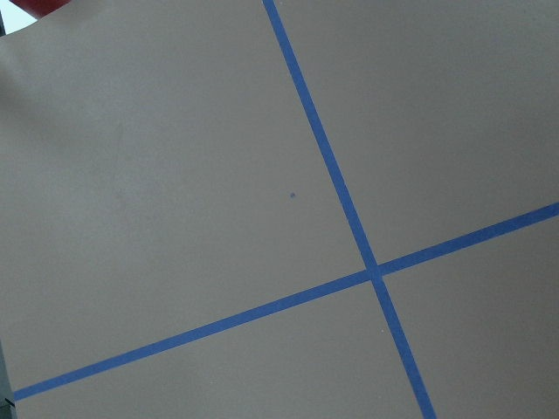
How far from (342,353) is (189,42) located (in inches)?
13.31

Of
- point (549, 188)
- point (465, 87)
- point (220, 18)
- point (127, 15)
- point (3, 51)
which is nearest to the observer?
point (549, 188)

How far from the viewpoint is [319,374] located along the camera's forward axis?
1.172 ft

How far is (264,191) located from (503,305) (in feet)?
0.738

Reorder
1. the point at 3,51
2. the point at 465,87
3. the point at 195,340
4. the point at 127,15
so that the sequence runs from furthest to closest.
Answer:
the point at 3,51 > the point at 127,15 > the point at 195,340 > the point at 465,87

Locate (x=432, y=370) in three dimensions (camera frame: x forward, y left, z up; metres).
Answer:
(0.337, -0.127, -0.133)

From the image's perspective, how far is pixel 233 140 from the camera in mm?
394

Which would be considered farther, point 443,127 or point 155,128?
point 155,128

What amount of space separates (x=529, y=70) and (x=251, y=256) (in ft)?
0.950

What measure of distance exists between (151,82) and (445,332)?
1.208ft

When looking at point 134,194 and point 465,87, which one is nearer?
point 465,87

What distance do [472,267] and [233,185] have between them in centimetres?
22.3

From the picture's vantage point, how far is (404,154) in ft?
1.170

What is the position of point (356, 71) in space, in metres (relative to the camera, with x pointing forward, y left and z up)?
(0.373, -0.071, 0.129)

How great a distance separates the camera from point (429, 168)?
13.81 inches

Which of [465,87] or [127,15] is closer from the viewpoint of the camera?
[465,87]

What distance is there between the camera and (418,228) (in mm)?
348

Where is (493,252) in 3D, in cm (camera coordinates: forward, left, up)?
(33.4, -17.7, -3.4)

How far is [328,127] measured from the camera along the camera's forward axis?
1.228 ft

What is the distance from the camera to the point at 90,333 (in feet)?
1.348

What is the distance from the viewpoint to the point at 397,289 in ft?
1.142

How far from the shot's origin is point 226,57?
1.327ft

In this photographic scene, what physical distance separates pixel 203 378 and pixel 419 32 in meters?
0.374
